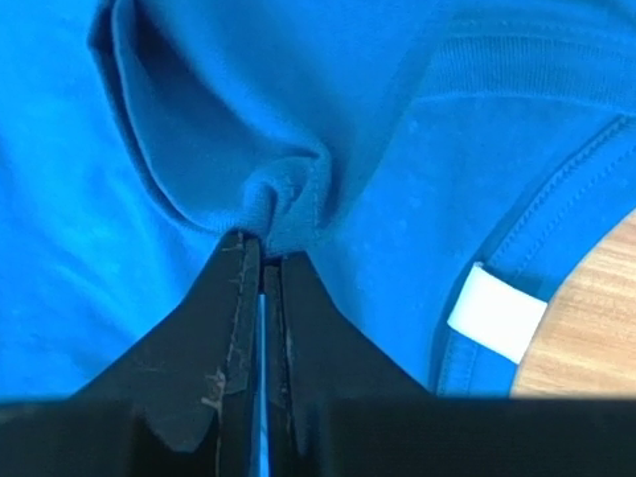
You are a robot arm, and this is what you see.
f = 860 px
The white tag — how wide is it in reality? [meters] Number only. -> 0.024
At what distance from the camera does the white tag appear? [meters] Number only. -> 0.255
